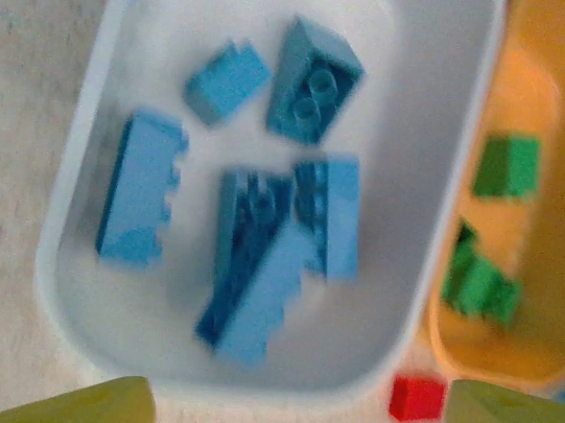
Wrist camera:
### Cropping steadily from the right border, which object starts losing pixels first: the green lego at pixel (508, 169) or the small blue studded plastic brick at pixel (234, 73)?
the green lego

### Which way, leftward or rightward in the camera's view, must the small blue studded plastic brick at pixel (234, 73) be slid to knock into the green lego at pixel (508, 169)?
rightward

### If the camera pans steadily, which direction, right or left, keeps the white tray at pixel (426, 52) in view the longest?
right

